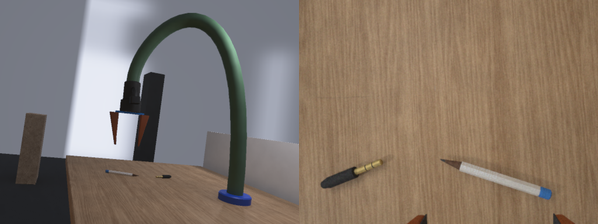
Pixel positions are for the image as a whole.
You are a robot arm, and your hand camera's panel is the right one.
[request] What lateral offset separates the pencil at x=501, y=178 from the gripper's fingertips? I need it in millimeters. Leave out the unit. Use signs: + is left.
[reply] -12
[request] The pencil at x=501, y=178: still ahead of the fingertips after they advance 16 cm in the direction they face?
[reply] no
